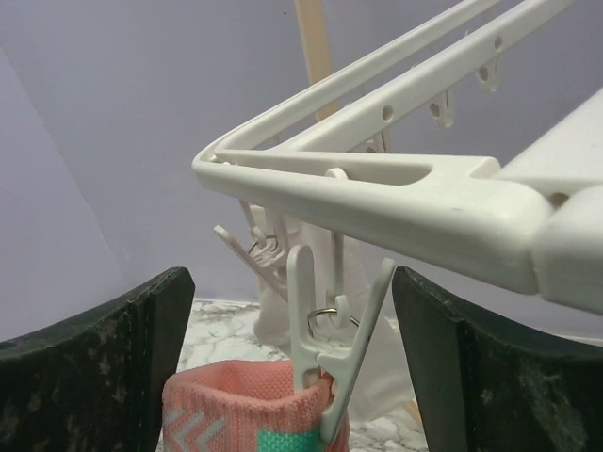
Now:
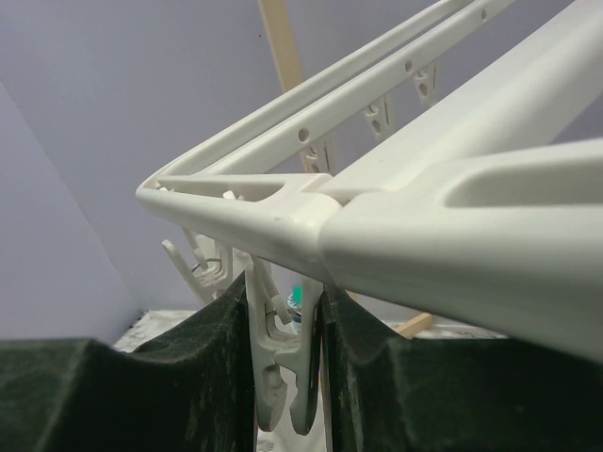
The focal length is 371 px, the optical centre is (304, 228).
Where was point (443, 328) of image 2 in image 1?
hidden
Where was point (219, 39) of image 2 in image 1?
[238, 14]
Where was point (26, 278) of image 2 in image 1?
[19, 254]
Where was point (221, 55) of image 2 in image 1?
[240, 32]
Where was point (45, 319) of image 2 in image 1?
[37, 298]
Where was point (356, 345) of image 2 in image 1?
on the gripper
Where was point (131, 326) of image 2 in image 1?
hidden
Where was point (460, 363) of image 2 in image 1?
on the gripper
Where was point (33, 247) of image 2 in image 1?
[27, 222]
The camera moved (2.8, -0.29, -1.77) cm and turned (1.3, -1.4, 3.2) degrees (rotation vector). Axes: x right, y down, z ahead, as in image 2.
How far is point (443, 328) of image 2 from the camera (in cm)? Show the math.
Match in image 1: hidden, so can't triangulate
Depth ≈ 61.3 cm
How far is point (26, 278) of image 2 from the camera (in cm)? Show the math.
Match in image 1: (19, 254)
Lens distortion: small
With the camera's turn undone = (19, 254) rotated by (-1.3, 1.4, -3.2) degrees = (35, 277)
Disparity in x = 35 - 26 = 9 px, too small to triangulate
Depth ≈ 71.2 cm
